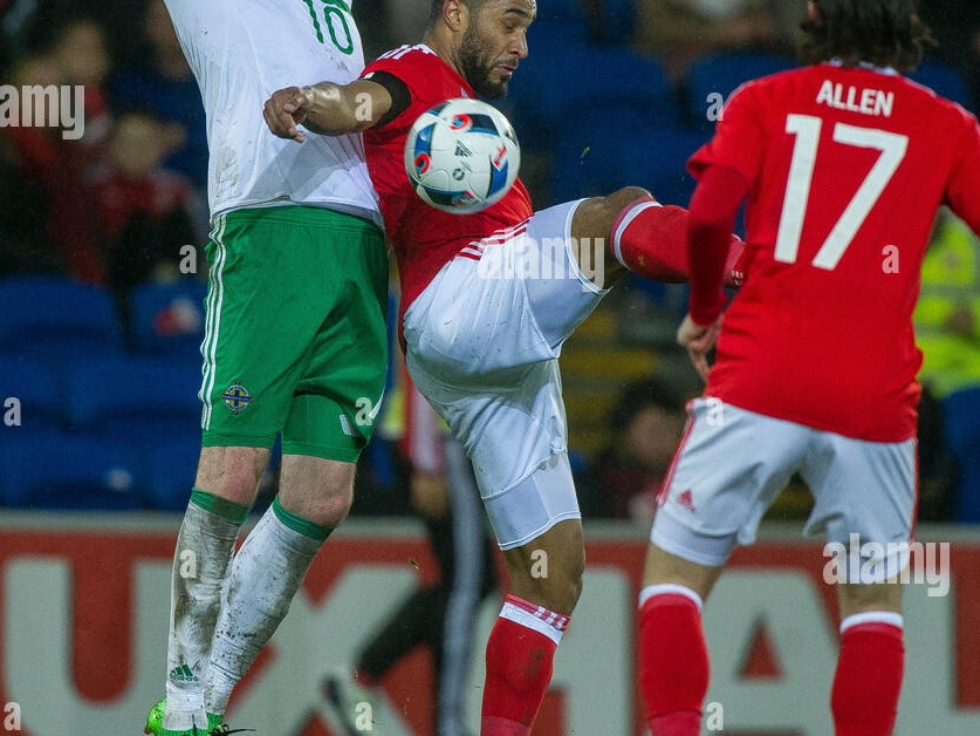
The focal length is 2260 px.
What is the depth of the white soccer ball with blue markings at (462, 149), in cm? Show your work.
Edges: (462, 97), (462, 215)
True size ≈ 26.6 cm
Size in the image = 215 − 97 = 118 px
Distance from the camera = focal length × true size / size in the image = 2260 × 26.6 / 118 = 509.5 cm
